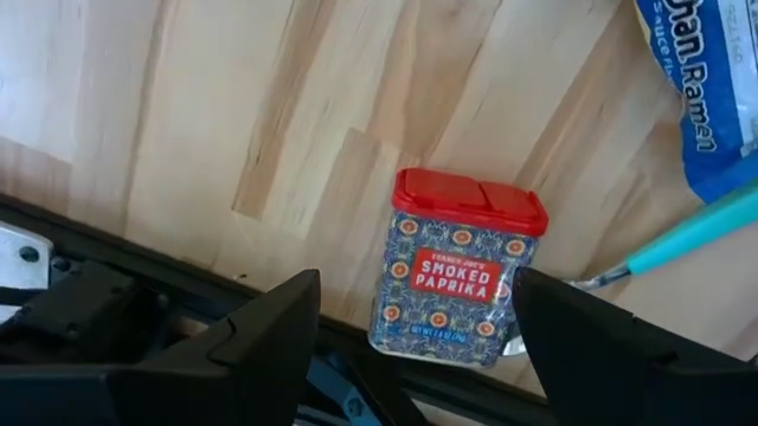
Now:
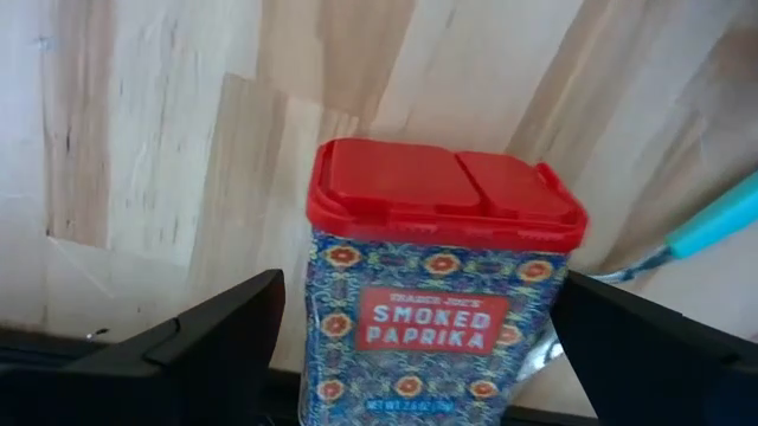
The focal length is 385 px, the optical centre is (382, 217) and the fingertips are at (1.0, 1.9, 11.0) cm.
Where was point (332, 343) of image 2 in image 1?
[396, 281]
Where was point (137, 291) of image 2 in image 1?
[270, 251]
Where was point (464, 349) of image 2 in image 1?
[474, 297]
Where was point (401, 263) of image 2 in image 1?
[440, 234]
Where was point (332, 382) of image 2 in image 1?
[393, 308]
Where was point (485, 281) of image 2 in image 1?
[486, 251]
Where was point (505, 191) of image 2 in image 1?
[500, 200]
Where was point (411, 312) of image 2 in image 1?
[443, 268]
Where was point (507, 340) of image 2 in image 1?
[500, 293]
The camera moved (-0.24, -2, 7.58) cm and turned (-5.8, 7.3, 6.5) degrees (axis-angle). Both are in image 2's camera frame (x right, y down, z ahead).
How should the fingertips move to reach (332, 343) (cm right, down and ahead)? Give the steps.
In image 1: (396, 281)
Lens distortion: small
With the camera's turn undone = (396, 281) rotated by (5.8, -7.3, -6.5) degrees = (352, 242)
Shift in y = 242 − 343 = -101 px
Pixels from centre = 242 − 217 = 25 px
Depth = (focal length × move down − pixels from centre × move ahead) / shift = (385 × (-2) − 25 × 7.58) / (-101) = (-770 − 189.5) / (-101) = -959.5 / (-101) = 9.5 cm
Right of the camera = (x − centre x) × depth / focal length = (332 − 382) × 9.5 / 385 = -1.2 cm
Down from the camera = (y − centre y) × depth / focal length = (343 − 217) × 9.5 / 385 = 3.1 cm
Offset = (right, down, depth) − fingertips = (-1.2, 3.1, 9.5) − (1.0, 1.9, 11.0) = (-2.2, 1.2, -1.5) cm
If I closed now, would that point be between the fingertips? maybe
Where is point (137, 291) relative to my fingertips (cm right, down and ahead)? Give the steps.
In image 1: (270, 251)
Lens distortion: small
With the camera's turn undone = (270, 251) rotated by (5.8, -7.3, -6.5) degrees = (218, 228)
Shift in x = 218 − 137 = 81 px
Pixels from centre = 218 − 382 = -164 px
Depth = (focal length × move right − pixels from centre × move ahead) / shift = (385 × (-0.24) − (-164) × 7.58) / 81 = (-92.4 − (-1243.12)) / 81 = 1150.72 / 81 = 14.2 cm
Right of the camera = (x − centre x) × depth / focal length = (137 − 382) × 14.2 / 385 = -9.0 cm
Down from the camera = (y − centre y) × depth / focal length = (291 − 217) × 14.2 / 385 = 2.7 cm
Offset = (right, down, depth) − fingertips = (-9.0, 2.7, 14.2) − (1.0, 1.9, 11.0) = (-10.0, 0.8, 3.2) cm
If I closed now, would that point be between the fingertips? no
